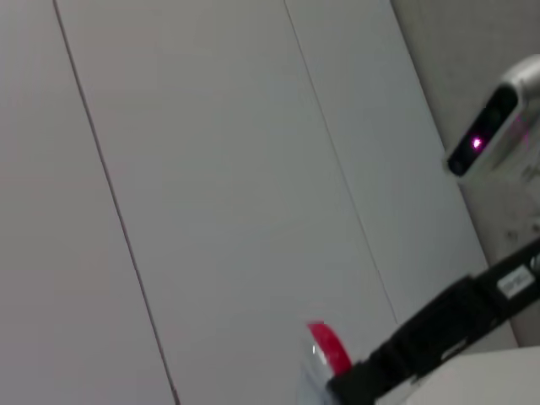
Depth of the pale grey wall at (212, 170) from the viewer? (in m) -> I'd estimate 0.534 m.
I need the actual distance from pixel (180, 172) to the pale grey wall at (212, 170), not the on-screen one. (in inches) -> That's roughly 1.6 in.
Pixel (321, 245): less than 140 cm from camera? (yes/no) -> yes
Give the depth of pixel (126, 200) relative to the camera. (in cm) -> 46.1 cm.
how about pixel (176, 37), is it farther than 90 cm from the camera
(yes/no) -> no
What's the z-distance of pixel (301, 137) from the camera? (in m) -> 0.641 m, roughly.
